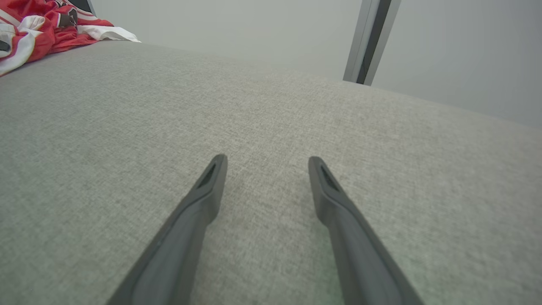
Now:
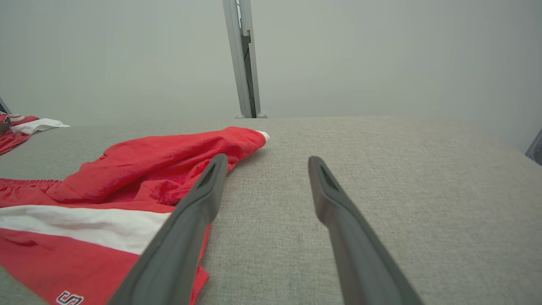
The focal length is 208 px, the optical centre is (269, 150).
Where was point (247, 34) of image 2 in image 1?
out of view
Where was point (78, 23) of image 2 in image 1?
out of view
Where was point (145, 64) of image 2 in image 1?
out of view
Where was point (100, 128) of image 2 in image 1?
[172, 50]
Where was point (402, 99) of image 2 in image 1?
out of view
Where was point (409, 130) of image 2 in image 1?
out of view
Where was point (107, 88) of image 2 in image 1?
[193, 11]
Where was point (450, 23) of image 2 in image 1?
out of view
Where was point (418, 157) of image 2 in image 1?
out of view
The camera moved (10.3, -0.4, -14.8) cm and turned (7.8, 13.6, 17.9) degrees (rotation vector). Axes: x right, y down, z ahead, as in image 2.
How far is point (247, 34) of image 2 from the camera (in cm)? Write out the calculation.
In image 1: out of view, so can't triangulate
Estimated depth ~ 59.9 cm
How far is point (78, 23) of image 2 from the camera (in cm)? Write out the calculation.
In image 1: out of view, so can't triangulate
Estimated depth ~ 61.2 cm
